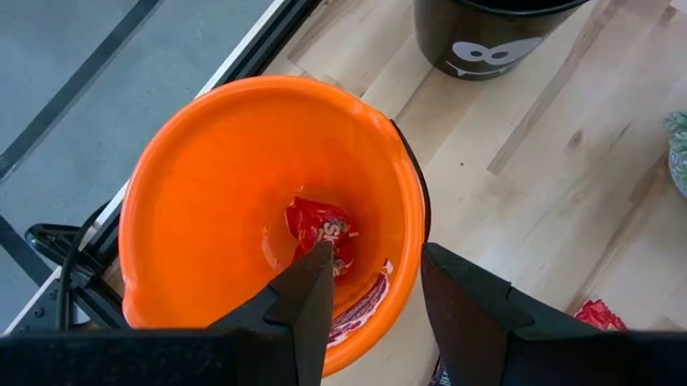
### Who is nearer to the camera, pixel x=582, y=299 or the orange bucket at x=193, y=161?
The orange bucket at x=193, y=161.

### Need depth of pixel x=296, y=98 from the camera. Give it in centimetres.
20.3 cm.

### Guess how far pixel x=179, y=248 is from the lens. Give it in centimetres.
21.9 cm.

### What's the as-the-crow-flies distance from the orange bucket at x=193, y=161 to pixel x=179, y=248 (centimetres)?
5.6 cm.

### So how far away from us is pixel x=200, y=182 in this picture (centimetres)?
23.4 cm.

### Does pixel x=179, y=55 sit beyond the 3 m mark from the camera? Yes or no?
No.

